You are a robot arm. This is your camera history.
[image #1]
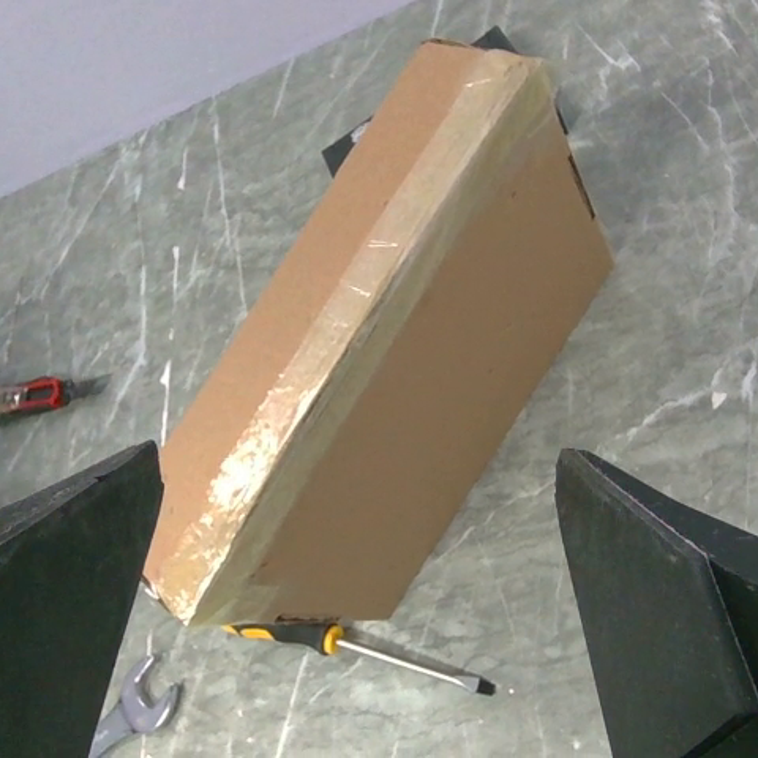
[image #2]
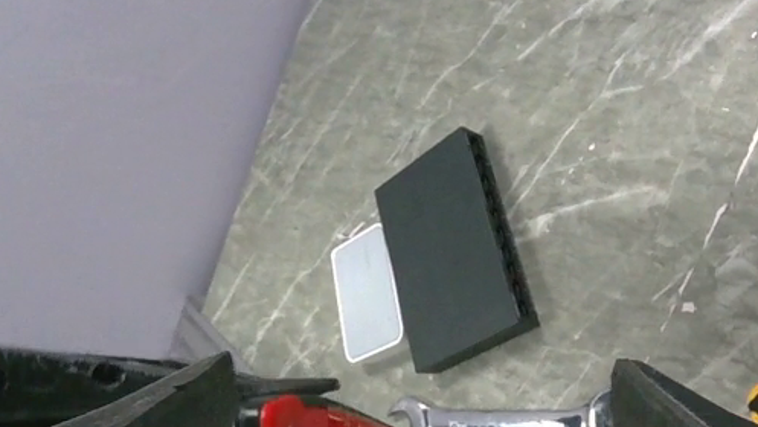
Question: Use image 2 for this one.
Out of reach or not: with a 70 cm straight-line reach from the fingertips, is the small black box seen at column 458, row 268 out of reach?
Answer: No.

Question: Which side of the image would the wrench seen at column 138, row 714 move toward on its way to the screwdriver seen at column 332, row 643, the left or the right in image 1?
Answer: right

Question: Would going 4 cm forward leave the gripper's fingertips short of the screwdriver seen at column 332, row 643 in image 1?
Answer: Yes.

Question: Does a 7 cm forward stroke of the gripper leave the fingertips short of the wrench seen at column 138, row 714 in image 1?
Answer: No.

